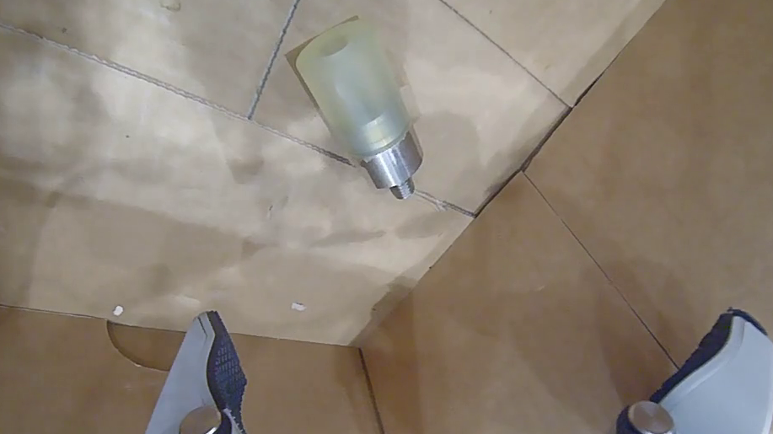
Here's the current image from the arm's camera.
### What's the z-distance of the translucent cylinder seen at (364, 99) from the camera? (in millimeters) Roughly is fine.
117 mm

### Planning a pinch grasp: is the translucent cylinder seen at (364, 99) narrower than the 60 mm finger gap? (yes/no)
yes

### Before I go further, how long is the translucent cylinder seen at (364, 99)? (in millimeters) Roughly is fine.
61 mm

